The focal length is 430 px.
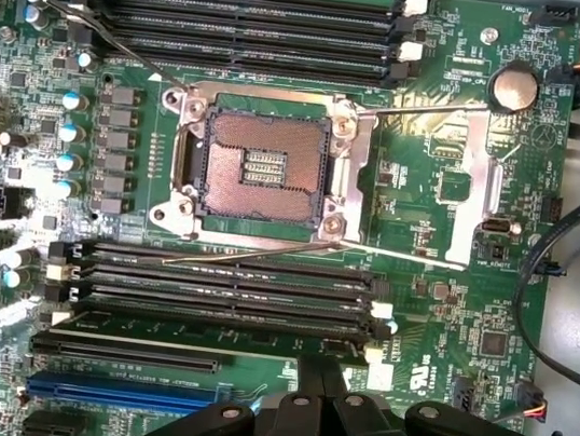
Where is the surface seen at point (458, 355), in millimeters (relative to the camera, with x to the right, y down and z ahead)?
(82, 67, 208)

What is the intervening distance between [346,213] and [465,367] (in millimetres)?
97

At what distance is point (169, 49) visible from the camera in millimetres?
198

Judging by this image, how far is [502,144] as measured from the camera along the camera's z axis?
20.2cm

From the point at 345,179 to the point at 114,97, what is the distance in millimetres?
114

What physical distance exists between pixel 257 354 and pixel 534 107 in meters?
0.171

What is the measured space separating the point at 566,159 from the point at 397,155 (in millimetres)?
88

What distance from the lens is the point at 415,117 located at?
0.201 meters

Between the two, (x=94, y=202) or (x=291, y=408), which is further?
(x=94, y=202)

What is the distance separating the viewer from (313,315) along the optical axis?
0.204 m

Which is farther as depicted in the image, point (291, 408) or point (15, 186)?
point (15, 186)

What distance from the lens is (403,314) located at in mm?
207

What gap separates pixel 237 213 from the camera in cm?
20.2

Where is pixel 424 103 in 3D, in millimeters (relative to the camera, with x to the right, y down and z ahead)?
(64, -55, 201)

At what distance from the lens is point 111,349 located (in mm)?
199

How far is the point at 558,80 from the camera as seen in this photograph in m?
0.197

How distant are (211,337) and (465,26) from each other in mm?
185

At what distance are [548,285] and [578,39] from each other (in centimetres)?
12.1

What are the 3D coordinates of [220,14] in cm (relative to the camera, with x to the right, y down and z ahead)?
(-3.3, -9.5, 19.6)

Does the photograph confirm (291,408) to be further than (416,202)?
No

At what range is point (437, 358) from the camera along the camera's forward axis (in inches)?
8.19
